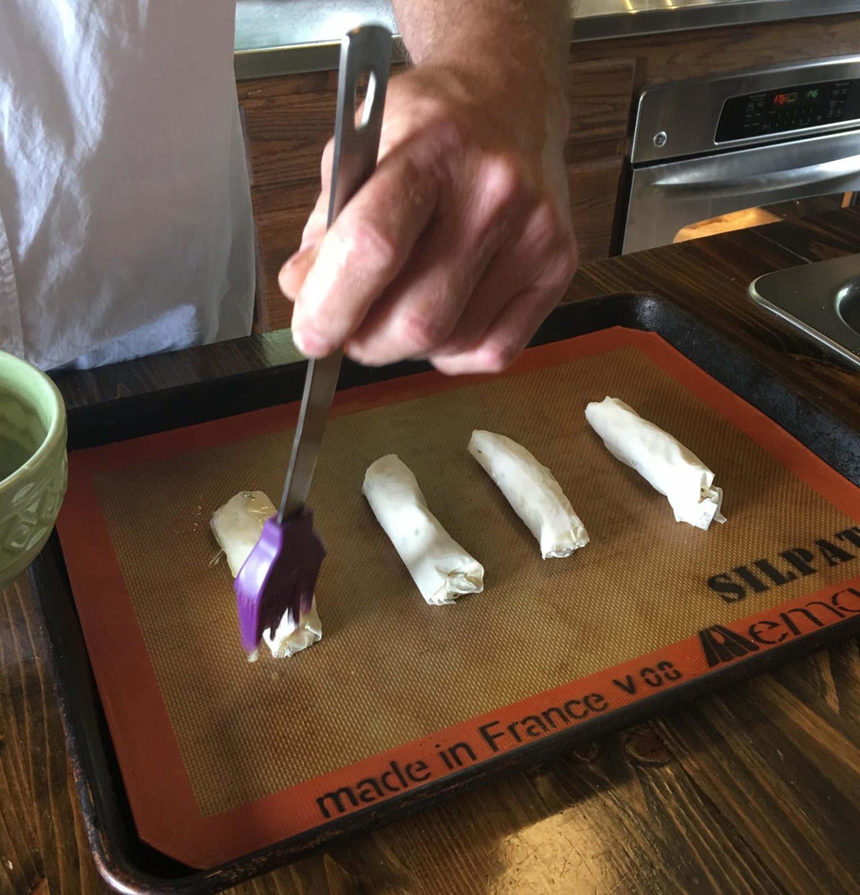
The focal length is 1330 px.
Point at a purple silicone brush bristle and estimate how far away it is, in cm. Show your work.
Location: (278, 576)
Endpoints: (244, 649), (309, 509)
Apparent span = √((309 - 244)² + (649 - 509)²) = 154 px
Actual span ≈ 7.5 cm
Depth = focal length · actual span / apparent span = 1330 · 7.5 / 154 = 64.8 cm
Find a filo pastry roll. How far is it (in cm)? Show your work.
Location: (238, 549)
Endpoints: (231, 498), (299, 650)
Apparent span = √((299 - 231)² + (650 - 498)²) = 167 px
Actual span ≈ 9.0 cm
Depth = focal length · actual span / apparent span = 1330 · 9.0 / 167 = 71.7 cm
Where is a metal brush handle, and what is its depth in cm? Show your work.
Location: (345, 186)
Endpoints: (295, 512), (374, 25)
Apparent span = √((374 - 295)² + (512 - 25)²) = 493 px
Actual span ≈ 18.7 cm
Depth = focal length · actual span / apparent span = 1330 · 18.7 / 493 = 50.4 cm
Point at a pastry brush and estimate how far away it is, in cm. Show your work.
Location: (292, 526)
Endpoints: (252, 652), (377, 25)
Apparent span = √((377 - 252)² + (652 - 25)²) = 639 px
Actual span ≈ 28.9 cm
Depth = focal length · actual span / apparent span = 1330 · 28.9 / 639 = 60.2 cm
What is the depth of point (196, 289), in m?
0.869
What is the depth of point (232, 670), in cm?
66.6
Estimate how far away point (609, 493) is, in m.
0.795
